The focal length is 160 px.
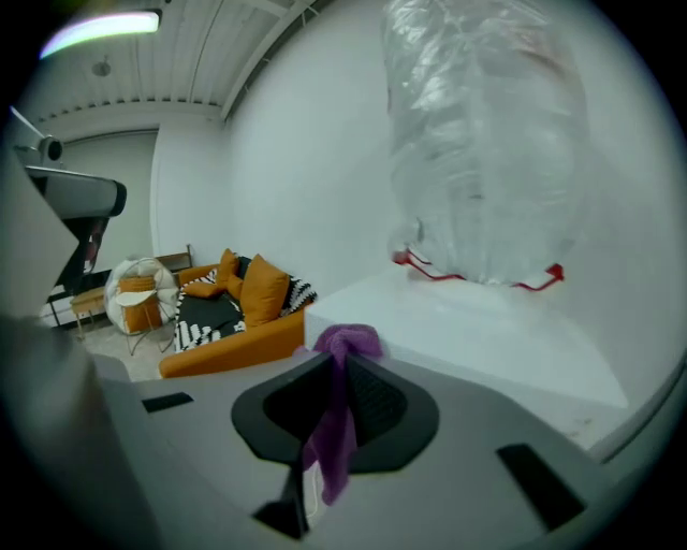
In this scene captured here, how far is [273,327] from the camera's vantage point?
0.613m

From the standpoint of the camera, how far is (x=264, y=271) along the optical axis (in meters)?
0.789

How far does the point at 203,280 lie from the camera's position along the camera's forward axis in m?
1.476

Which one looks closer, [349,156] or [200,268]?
[349,156]

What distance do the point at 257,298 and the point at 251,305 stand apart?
0.248 feet

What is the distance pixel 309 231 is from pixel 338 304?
2.060ft

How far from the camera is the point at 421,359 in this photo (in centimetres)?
9.2

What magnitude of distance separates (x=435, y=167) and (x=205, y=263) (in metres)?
2.743

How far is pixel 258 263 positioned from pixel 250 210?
2.055ft

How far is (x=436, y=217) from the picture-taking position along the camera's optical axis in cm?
13.9

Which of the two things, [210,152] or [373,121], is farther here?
[210,152]

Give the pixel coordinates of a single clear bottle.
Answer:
[483,140]

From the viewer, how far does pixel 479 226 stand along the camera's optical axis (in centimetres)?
11.0

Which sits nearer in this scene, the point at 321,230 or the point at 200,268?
the point at 321,230

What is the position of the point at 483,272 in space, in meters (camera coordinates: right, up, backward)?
(0.137, -0.001, -0.130)

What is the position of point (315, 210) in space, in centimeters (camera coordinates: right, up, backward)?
(-12.7, 27.3, -68.5)

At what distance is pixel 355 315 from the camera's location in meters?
0.138

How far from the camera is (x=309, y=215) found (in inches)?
28.11
